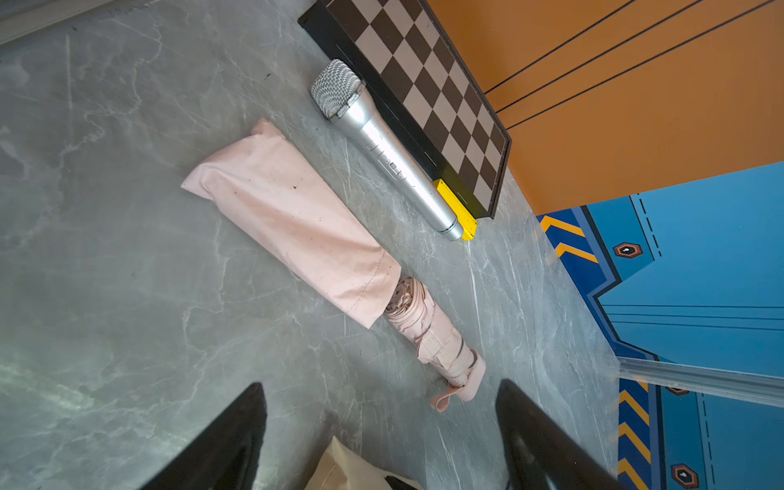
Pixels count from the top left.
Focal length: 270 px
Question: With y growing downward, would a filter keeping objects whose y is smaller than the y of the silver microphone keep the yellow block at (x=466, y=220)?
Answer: No.

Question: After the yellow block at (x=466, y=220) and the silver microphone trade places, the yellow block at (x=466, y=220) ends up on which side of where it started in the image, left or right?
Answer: Left.

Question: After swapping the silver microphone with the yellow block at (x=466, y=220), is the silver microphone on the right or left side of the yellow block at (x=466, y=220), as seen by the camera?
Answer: Right.

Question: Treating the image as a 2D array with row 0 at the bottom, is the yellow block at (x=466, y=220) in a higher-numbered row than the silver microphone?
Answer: No.

